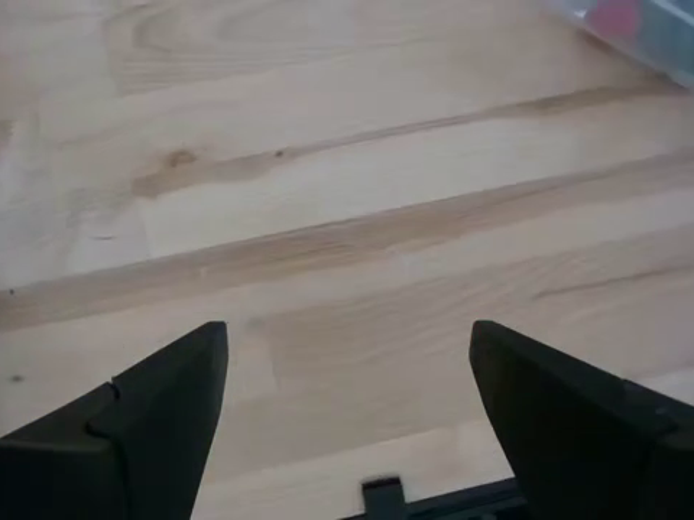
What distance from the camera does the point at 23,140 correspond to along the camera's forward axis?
0.25 metres

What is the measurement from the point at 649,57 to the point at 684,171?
74 millimetres

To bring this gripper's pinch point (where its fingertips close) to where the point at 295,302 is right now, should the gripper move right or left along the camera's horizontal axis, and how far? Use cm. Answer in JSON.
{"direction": "left", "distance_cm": 3.3}

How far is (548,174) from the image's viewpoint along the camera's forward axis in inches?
11.65

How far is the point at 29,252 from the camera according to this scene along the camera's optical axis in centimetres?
25.7

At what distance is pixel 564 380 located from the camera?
0.251ft

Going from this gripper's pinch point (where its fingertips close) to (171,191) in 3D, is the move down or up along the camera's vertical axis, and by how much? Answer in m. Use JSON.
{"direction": "up", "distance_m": 0.060}

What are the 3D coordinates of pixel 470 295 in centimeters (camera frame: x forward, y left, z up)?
(29.6, -7.6, -2.2)

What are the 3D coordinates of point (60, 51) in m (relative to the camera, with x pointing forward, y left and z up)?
(0.251, 0.162, 0.118)

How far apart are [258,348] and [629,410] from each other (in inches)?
9.25

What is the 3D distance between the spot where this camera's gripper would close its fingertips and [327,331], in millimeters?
177

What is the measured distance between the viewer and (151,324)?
27.0 centimetres

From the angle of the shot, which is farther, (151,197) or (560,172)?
(560,172)

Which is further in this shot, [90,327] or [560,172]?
[560,172]

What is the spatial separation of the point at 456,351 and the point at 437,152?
0.12 meters

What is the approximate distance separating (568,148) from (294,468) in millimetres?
261

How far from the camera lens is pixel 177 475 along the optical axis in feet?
0.25

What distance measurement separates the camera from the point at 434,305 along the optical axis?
29.3cm

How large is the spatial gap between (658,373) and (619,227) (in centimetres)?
10.0

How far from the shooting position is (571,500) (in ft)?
0.25

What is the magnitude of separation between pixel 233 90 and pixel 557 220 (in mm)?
211

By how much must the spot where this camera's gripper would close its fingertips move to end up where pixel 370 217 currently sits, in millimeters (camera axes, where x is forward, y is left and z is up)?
(173, -12, 45)

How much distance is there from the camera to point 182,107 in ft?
0.86

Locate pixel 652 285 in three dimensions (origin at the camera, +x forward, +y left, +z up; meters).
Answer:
(0.312, -0.194, -0.016)
